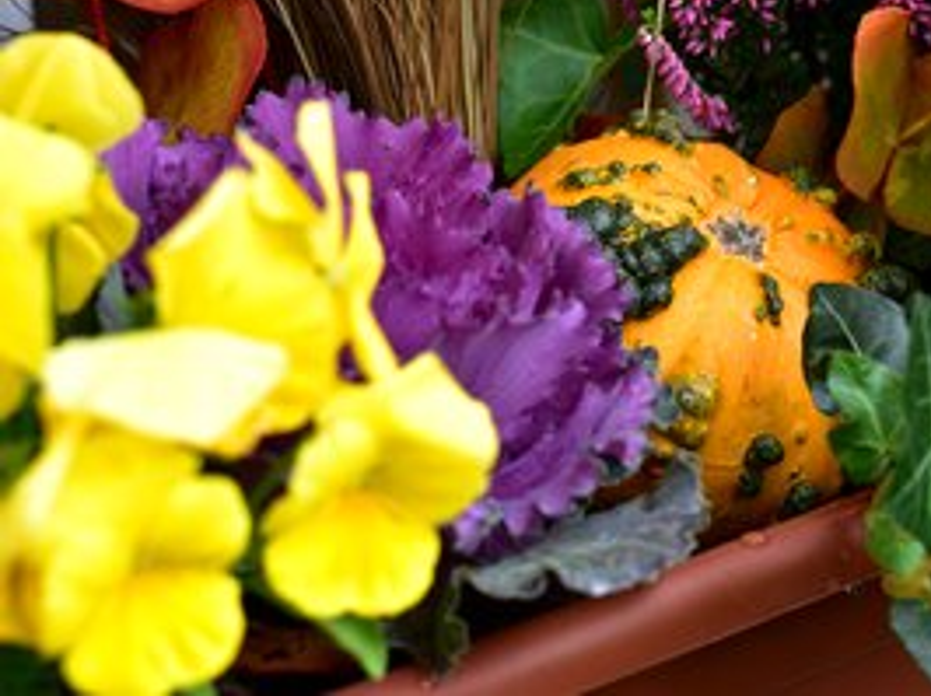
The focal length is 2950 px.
Tell me if the yellow flower at pixel (x=278, y=267) would slide into a 70 millimetres opening without touching the sides.
[A] Yes
[B] No
=> A
Which one is closer to the lens, the purple ornamental cabbage at pixel (x=460, y=302) or the yellow flower at pixel (x=278, y=267), in this image?
[A] the yellow flower
[B] the purple ornamental cabbage
=> A
